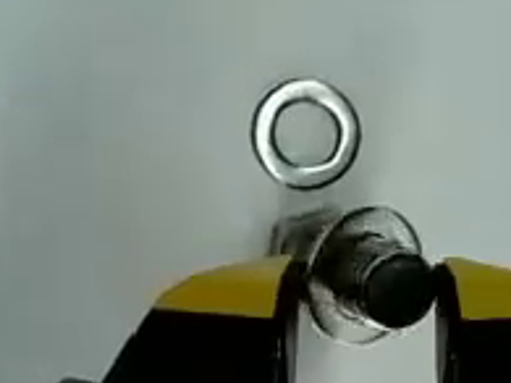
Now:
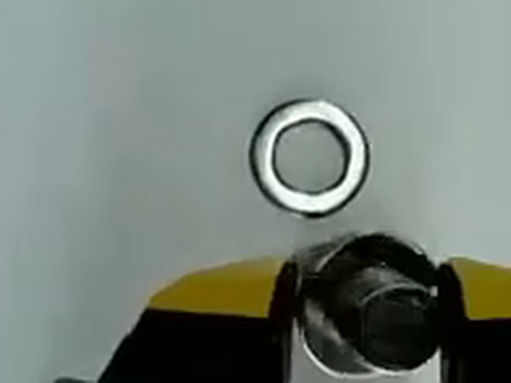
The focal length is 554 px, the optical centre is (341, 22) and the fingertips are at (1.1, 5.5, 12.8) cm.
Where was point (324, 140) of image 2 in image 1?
[320, 119]
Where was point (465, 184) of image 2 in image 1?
[445, 178]
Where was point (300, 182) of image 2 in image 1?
[294, 155]
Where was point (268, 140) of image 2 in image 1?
[269, 113]
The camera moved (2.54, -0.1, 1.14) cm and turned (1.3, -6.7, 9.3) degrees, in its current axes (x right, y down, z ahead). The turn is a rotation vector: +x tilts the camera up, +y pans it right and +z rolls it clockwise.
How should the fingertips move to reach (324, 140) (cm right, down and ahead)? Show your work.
In image 1: (320, 119)
Lens distortion: small
With the camera's turn undone = (320, 119) rotated by (-1.3, 6.7, -9.3) degrees = (402, 129)
Disparity in x = 402 - 324 = 78 px
Pixels from centre = 402 - 341 = 61 px
Depth = (focal length × move right - pixels from centre × move ahead) / disparity = (554 × 2.54 - 61 × 1.14) / 78 = (1407.16 - 69.54) / 78 = 1337.62 / 78 = 17.1 cm
Right of the camera = (x - centre x) × depth / focal length = (324 - 341) × 17.1 / 554 = -0.5 cm
Down from the camera = (y - centre y) × depth / focal length = (140 - 22) × 17.1 / 554 = 3.6 cm
From the fingertips = (right, down, depth) - fingertips = (-0.5, 3.6, 17.1) - (1.1, 5.5, 12.8) = (-1.6, -1.9, 4.3) cm
Between the fingers? no
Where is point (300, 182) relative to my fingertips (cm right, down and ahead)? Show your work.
In image 1: (294, 155)
Lens distortion: small
With the camera's turn undone = (294, 155) rotated by (-1.3, 6.7, -9.3) degrees = (382, 169)
Disparity in x = 382 - 300 = 82 px
Pixels from centre = 382 - 341 = 41 px
Depth = (focal length × move right - pixels from centre × move ahead) / disparity = (554 × 2.54 - 41 × 1.14) / 82 = (1407.16 - 46.74) / 82 = 1360.42 / 82 = 16.6 cm
Right of the camera = (x - centre x) × depth / focal length = (300 - 341) × 16.6 / 554 = -1.2 cm
Down from the camera = (y - centre y) × depth / focal length = (182 - 22) × 16.6 / 554 = 4.8 cm
From the fingertips = (right, down, depth) - fingertips = (-1.2, 4.8, 16.6) - (1.1, 5.5, 12.8) = (-2.3, -0.7, 3.8) cm
Between the fingers? no
